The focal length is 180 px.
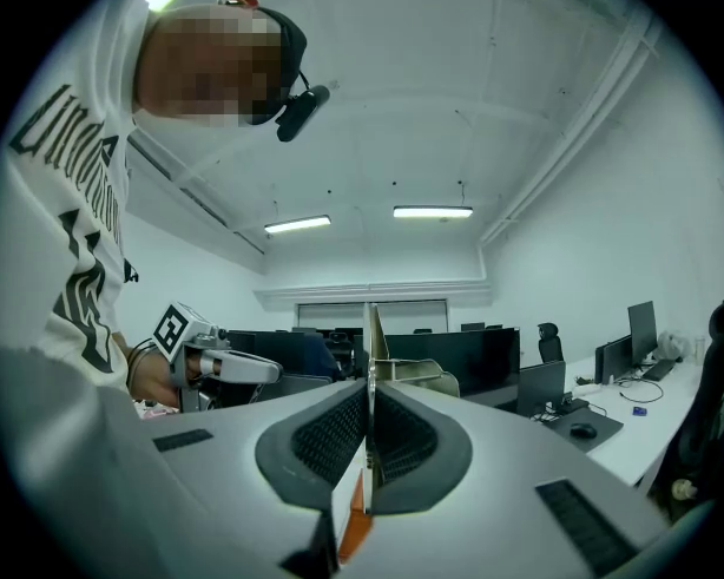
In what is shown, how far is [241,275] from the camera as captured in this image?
395.4 centimetres

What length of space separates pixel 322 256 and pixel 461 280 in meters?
3.38

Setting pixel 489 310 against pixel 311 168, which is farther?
pixel 489 310

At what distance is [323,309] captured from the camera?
15.150 feet

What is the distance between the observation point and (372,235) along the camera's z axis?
14.256 feet

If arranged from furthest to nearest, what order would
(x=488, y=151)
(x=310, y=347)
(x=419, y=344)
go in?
(x=488, y=151)
(x=310, y=347)
(x=419, y=344)

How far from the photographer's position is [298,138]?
1959 mm

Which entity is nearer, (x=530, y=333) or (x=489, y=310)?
(x=530, y=333)

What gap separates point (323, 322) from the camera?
457.4 centimetres

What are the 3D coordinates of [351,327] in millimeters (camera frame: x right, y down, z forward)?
(-257, 960, 4454)

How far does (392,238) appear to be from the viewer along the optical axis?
4263 millimetres

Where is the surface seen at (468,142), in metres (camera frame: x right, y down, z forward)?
(1.469, -2.066, 1.804)

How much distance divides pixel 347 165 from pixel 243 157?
167.6 centimetres

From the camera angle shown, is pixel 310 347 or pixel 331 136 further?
pixel 331 136

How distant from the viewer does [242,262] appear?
4011 millimetres

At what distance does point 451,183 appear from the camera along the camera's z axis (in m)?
2.63

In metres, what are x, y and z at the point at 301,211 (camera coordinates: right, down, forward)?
(-1.307, -1.660, 3.529)

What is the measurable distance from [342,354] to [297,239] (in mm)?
3221

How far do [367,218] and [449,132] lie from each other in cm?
232.7

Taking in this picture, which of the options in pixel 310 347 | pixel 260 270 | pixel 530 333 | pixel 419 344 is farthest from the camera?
pixel 260 270

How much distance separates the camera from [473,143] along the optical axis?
1.80m

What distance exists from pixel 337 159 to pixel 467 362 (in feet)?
9.79

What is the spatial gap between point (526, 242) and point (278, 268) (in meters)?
5.76
